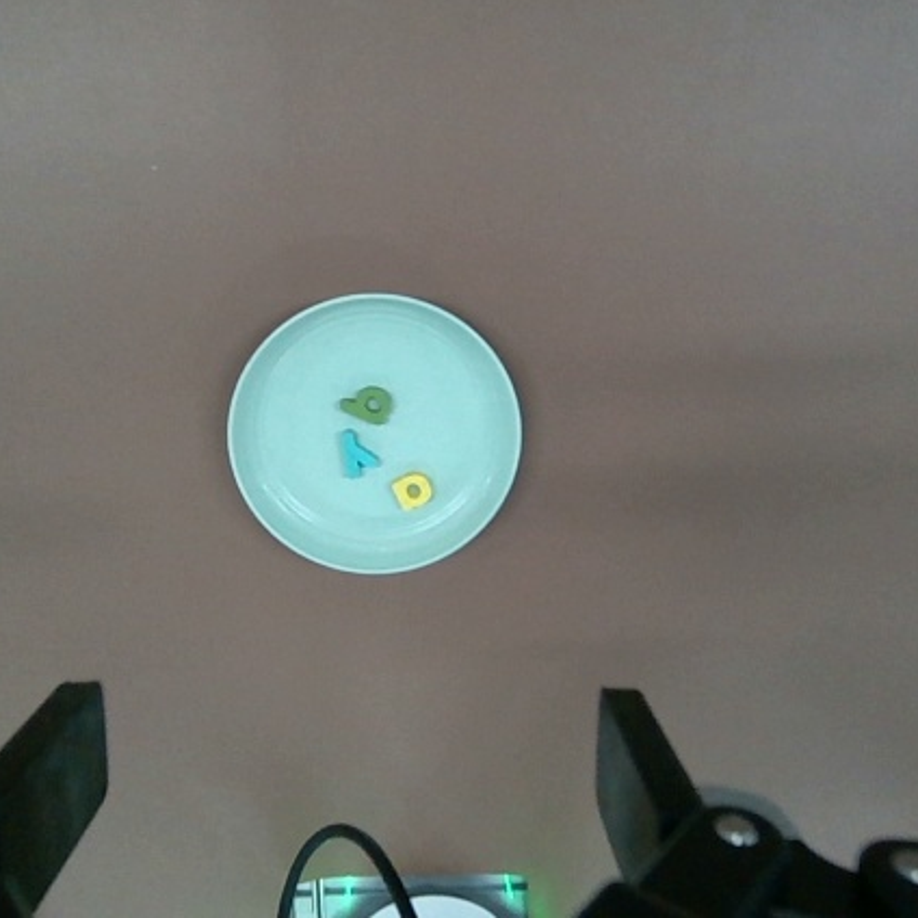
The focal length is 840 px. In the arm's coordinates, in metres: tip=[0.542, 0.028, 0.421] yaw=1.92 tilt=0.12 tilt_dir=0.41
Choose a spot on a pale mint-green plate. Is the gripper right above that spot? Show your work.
Pale mint-green plate: at (315, 490)
Going straight down, the gripper lands at: (387, 347)
Error right in the picture ≈ -0.054 m
Error up in the picture ≈ -0.102 m
Picture right, in the arm's axes = (cos(yaw), sin(yaw)) = (cos(1.92), sin(1.92)) = (-0.342, 0.940)
Picture up, in the arm's axes = (-sin(yaw), cos(yaw)) = (-0.940, -0.342)
Move = error right × picture right + error up × picture up = -0.054 × (-0.342, 0.940) + (-0.102) × (-0.940, -0.342) = (0.114, -0.016) m
New position = tip + move = (0.542, 0.028) + (0.114, -0.016) = (0.656, 0.012) m
Length of the move = √(0.114² + (-0.016)²) = 0.115 m
Lined up (within 0.02 m)? 0.115 ≥ 0.02, so no
